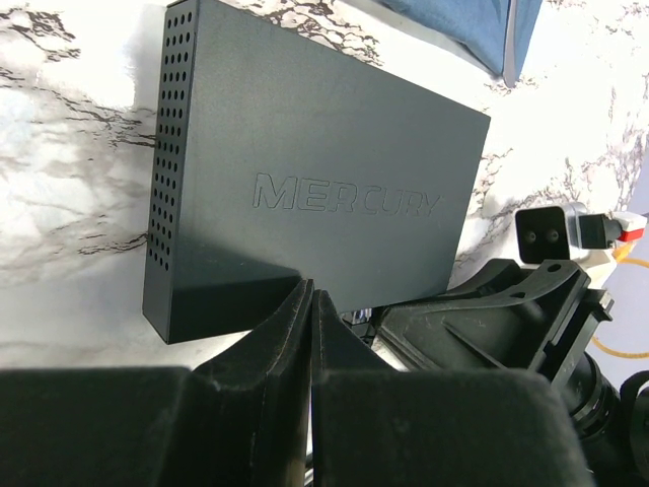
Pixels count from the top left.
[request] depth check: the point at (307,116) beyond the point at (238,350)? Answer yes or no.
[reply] yes
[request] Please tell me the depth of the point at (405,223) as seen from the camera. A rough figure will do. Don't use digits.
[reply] one hundred eighty-one millimetres
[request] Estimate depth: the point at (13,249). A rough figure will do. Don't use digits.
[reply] one hundred ten millimetres
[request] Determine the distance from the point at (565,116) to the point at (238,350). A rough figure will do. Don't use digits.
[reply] three hundred fifty-one millimetres
